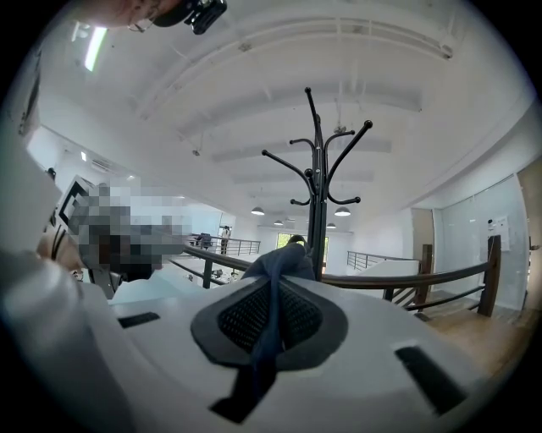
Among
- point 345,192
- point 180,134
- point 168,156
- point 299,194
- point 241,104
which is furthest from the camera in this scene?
point 299,194

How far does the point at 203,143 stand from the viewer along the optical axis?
3.19 metres

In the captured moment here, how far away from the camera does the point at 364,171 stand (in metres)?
3.48

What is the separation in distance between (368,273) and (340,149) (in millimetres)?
2979

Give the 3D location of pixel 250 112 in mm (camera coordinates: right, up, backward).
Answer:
(-466, 2125, -2286)

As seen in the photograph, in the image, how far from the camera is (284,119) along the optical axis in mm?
2409

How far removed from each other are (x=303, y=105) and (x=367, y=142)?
1.85 m

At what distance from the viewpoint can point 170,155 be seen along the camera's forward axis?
3.11 meters

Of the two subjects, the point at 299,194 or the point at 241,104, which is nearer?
the point at 241,104

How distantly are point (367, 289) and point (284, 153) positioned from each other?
3722mm

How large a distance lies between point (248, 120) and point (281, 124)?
0.76 m

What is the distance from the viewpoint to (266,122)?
2.53 meters

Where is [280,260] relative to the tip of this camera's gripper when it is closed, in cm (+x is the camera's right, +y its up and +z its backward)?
(1.4, 1.2, 0.3)

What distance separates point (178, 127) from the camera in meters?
2.47

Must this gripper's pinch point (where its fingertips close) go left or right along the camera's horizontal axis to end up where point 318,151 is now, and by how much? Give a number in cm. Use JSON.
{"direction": "right", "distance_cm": 17.0}

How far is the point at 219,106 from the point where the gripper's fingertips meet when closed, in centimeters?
320.9

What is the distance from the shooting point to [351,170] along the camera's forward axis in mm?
3616

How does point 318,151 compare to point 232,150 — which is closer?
point 318,151

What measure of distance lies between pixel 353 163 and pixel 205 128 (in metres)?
4.24

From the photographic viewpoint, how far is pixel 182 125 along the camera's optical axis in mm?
2435

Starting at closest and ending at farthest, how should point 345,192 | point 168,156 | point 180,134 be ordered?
point 180,134 < point 168,156 < point 345,192

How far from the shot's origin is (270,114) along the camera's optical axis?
7.571ft

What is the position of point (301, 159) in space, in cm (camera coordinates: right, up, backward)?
(91.8, 165.1, -372.1)

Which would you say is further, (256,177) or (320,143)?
(256,177)

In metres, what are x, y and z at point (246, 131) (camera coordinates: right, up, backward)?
(-0.634, 2.040, -2.854)

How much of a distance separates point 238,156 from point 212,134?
115.6cm

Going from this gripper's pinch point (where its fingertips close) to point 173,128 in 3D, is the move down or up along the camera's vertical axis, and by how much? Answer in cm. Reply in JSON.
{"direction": "up", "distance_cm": 219.1}
